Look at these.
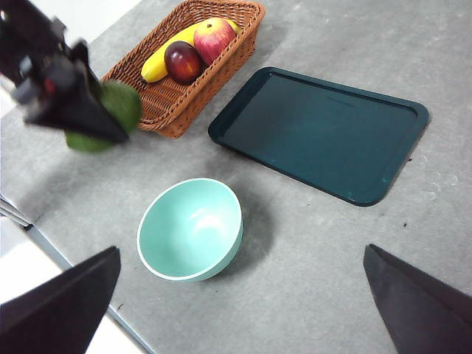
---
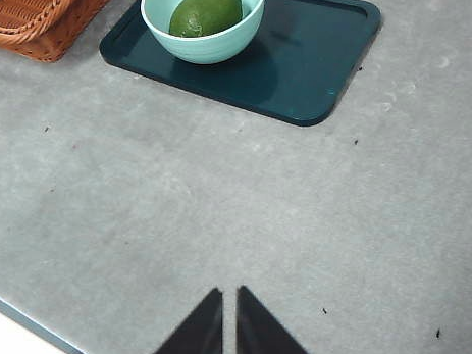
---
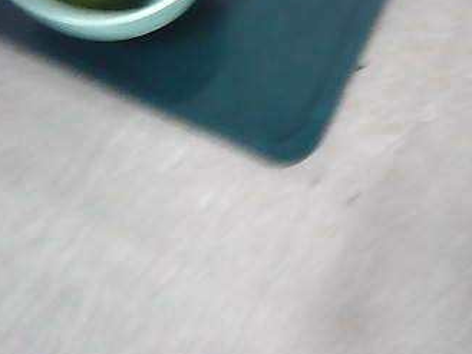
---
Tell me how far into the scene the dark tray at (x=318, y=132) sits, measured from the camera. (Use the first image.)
17.7 inches.
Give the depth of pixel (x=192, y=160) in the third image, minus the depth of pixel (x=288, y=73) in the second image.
-2.8 inches.
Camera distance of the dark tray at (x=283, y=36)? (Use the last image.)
15.8 inches.
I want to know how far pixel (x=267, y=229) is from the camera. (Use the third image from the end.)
15.5 inches.
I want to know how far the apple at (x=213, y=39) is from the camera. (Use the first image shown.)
20.7 inches.
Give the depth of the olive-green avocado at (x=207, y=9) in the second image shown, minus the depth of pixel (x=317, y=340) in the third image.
3.5 inches.
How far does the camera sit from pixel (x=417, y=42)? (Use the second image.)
17.8 inches.
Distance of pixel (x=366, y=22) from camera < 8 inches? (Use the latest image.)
No.
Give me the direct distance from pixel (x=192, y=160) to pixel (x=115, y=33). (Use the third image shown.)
3.1 inches.
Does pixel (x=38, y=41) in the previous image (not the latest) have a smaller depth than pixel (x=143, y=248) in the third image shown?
No.
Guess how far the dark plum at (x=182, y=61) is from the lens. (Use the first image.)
21.1 inches.
